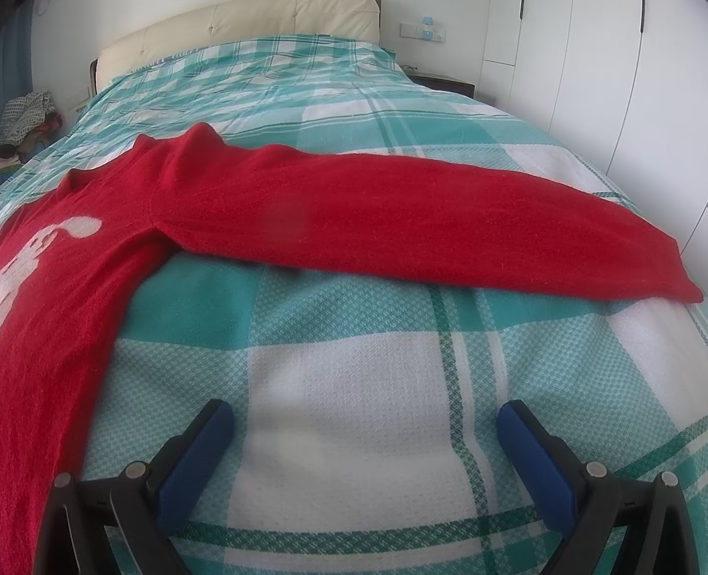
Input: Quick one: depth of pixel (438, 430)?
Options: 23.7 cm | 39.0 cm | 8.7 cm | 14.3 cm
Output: 8.7 cm
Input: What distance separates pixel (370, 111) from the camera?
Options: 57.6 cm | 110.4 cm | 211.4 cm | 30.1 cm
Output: 30.1 cm
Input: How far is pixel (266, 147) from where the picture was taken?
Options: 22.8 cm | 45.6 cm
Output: 22.8 cm
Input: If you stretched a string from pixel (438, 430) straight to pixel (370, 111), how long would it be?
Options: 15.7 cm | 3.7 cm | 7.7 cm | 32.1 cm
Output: 32.1 cm
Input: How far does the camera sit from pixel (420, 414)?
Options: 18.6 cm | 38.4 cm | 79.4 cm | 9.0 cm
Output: 9.0 cm
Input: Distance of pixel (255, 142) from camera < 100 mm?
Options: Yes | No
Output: No
